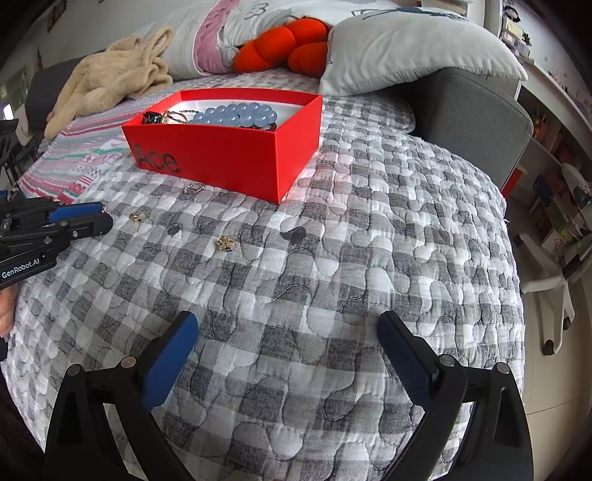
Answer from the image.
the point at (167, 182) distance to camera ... 184 mm
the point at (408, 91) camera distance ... 373 mm
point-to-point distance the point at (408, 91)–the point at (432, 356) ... 552 mm
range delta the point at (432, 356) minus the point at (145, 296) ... -50 mm
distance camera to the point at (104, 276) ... 121 mm
